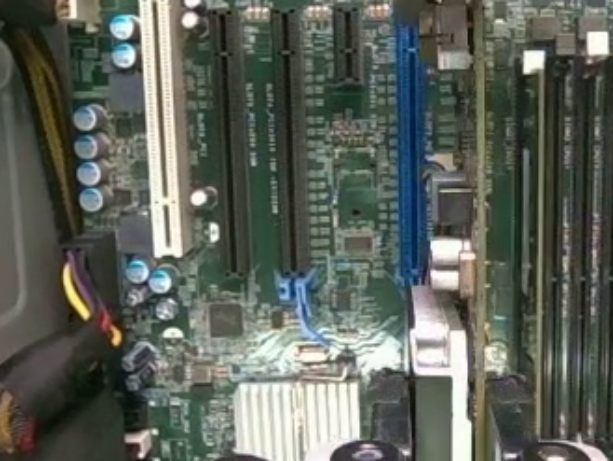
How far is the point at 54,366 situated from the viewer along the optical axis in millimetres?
211

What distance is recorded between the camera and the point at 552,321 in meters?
0.253

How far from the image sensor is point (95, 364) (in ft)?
0.815

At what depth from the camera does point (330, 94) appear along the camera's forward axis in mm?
249

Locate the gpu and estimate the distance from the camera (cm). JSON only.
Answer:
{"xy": [440, 374], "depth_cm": 13.7}

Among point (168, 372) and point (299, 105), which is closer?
point (299, 105)

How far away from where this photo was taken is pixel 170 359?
0.903 ft

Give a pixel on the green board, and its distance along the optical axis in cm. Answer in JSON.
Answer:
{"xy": [338, 204], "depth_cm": 25.6}

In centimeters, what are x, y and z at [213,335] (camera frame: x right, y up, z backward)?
(-3.2, -3.6, -27.0)

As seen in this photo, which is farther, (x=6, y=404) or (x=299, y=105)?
(x=299, y=105)

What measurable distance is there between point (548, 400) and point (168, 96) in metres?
0.169

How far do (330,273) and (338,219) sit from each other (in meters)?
0.020

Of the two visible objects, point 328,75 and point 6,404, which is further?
point 328,75

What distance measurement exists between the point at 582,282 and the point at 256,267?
0.376 feet

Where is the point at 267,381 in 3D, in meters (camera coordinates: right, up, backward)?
(-0.013, -0.054, -0.271)

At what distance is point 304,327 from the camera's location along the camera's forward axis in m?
0.251

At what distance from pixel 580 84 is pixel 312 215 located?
102mm

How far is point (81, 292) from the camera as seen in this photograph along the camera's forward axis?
23.5 cm

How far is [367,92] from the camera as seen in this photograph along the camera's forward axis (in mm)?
247
